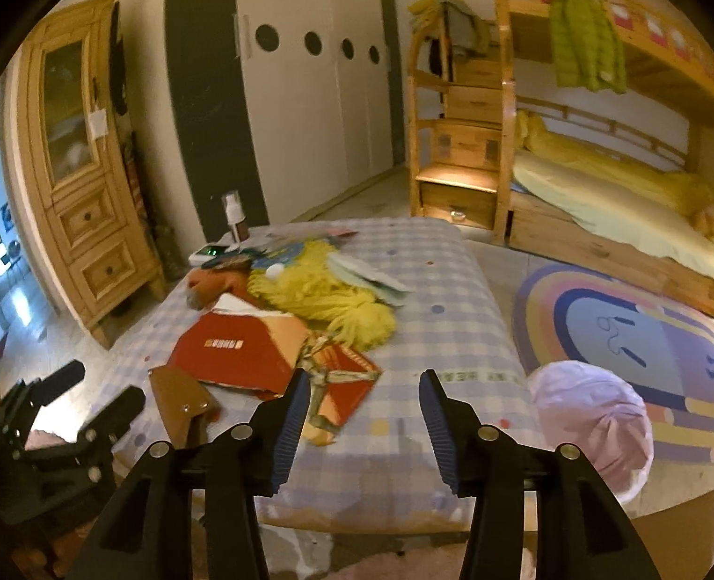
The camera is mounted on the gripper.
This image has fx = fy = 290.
Input: Depth order question: does the pale pink bag located at (593,418) come after the checked table located at (454,297) going away from the camera? Answer yes or no.
Output: yes
Input: How far is the red card folder located at (234,353) from where the picture was taken?
Output: 232 millimeters
Input: how far away is the point at (321,506) from the camera in this shot
Output: 143 millimeters
Input: Please tell me the depth of the white pump bottle located at (233,218) as seen from the camera.
Output: 463 millimeters
Input: How far back is the torn red printed sheet located at (346,386) relative to the point at (389,435), as seen by the camera?
Output: 29 millimeters
Input: The point at (344,79) is less than 700 millimeters from camera, true? Answer yes or no.
Output: no
Input: Distance of the point at (173,252) from the lens?
Output: 1270 millimeters
Input: Identify whichever of the point at (367,362) and the point at (293,137) lies farther from the camera.
Output: the point at (293,137)
